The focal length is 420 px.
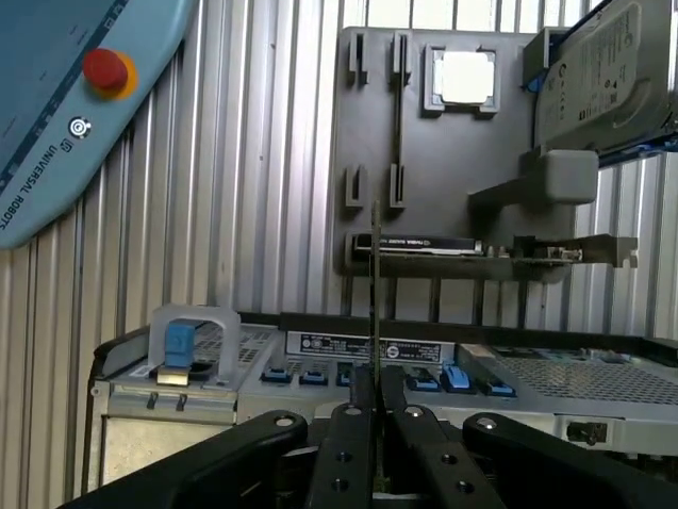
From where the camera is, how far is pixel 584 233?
37.6 centimetres

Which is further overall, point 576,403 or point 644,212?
point 644,212

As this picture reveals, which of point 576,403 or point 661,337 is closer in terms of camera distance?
point 576,403

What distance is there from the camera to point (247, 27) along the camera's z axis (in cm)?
37.1

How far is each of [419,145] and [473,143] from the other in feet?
0.153

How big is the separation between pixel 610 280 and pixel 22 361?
1.741ft

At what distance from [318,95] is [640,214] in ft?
1.017

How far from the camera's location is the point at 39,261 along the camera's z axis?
1.195 ft

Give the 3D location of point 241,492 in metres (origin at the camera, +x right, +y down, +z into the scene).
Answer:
(-0.021, 0.052, 0.090)

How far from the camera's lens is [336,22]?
37.1cm

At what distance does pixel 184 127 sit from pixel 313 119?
11.4 cm

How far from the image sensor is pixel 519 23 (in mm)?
374

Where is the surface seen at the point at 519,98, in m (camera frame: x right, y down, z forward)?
(0.158, -0.136, 0.365)

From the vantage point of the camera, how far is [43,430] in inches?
14.36

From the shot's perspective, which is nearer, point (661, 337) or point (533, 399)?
point (533, 399)

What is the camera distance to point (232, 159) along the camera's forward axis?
368 millimetres

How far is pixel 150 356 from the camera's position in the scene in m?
0.224
